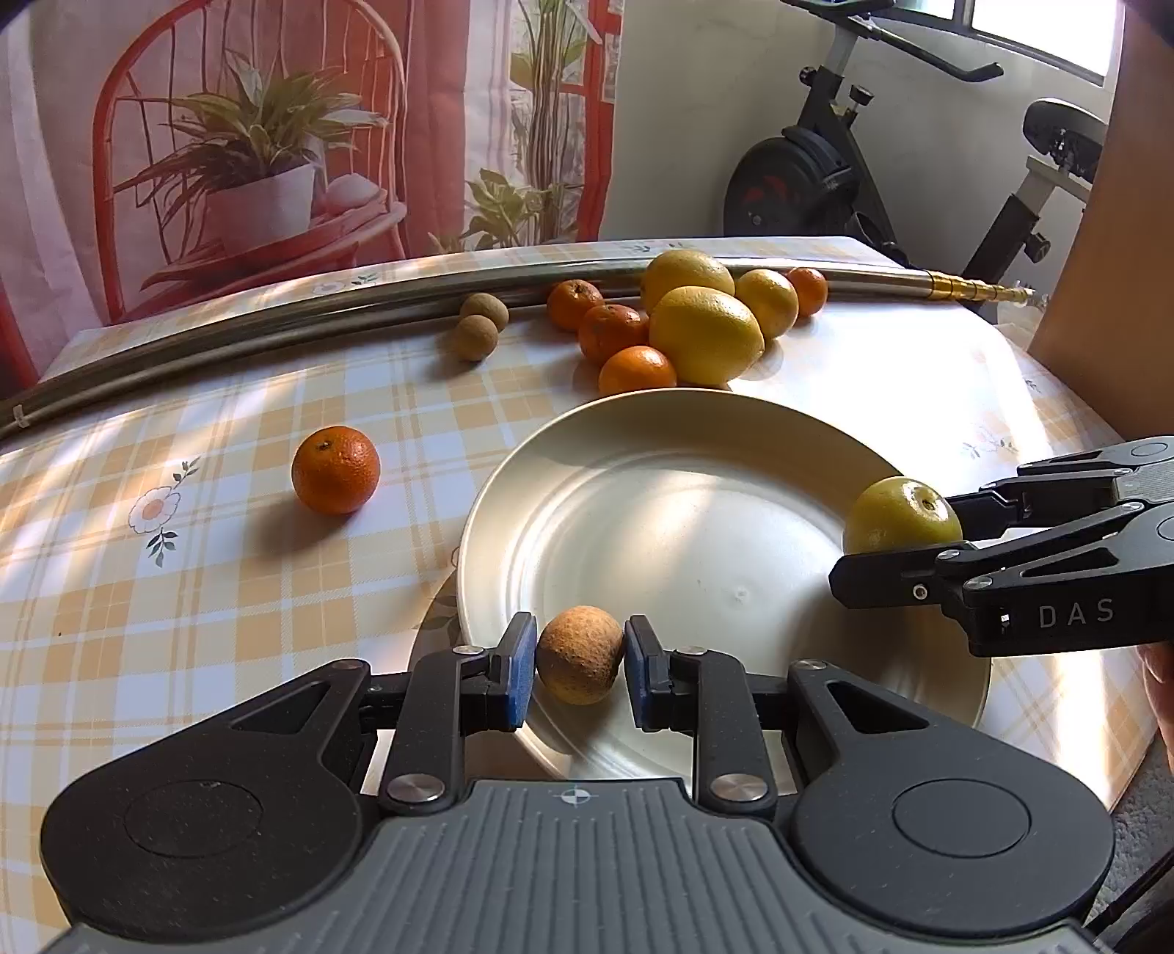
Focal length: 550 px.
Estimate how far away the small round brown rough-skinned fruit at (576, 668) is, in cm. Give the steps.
Real size ≈ 2.7 cm
Opposite edges: (569, 703), (589, 606)
Size in the image = √((589 − 569)² + (703 − 606)²) = 99 px
Distance from the camera = focal length × real size / size in the image = 550 × 2.7 / 99 = 15.0 cm
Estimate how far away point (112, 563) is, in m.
0.181
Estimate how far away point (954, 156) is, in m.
0.868
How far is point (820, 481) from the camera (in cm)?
23.1
